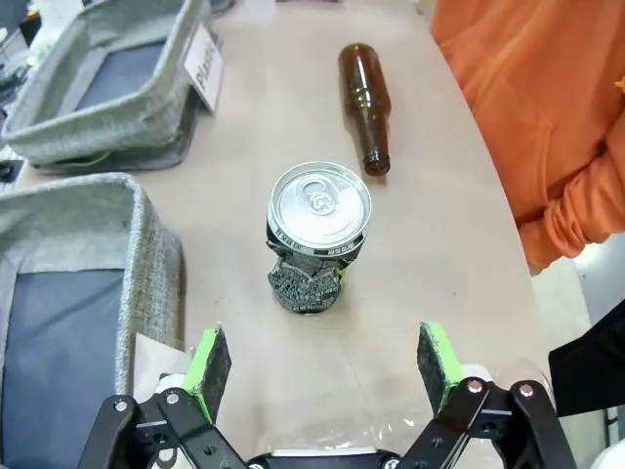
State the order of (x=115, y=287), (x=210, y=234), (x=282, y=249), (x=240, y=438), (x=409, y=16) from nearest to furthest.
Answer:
(x=282, y=249)
(x=240, y=438)
(x=115, y=287)
(x=210, y=234)
(x=409, y=16)

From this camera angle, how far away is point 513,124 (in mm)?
401

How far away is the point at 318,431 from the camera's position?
9.67 inches

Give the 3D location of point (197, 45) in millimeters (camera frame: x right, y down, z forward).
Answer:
(-137, -233, 362)

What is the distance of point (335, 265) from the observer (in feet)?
0.67

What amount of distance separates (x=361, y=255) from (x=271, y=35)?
39.4 centimetres

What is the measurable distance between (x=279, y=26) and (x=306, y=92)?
18.9cm

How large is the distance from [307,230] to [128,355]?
126 millimetres

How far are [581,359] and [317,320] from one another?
70.6 centimetres

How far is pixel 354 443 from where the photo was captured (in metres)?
0.24

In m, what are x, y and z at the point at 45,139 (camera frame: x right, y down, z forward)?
(-0.278, -0.106, 0.282)

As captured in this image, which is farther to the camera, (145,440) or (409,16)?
(409,16)

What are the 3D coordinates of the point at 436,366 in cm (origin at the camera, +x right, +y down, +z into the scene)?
(4.2, 4.3, 11.2)

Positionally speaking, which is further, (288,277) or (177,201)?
(177,201)

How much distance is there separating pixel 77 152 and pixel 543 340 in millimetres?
508

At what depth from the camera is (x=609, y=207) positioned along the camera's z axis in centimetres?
32.9

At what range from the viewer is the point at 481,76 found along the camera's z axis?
0.42 meters

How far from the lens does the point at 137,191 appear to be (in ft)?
0.74

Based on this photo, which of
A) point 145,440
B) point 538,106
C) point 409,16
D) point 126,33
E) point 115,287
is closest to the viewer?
point 145,440

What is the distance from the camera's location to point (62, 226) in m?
0.28

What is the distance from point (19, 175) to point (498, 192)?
23.65 inches

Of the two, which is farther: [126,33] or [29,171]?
[126,33]

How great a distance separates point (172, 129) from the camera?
0.33 meters
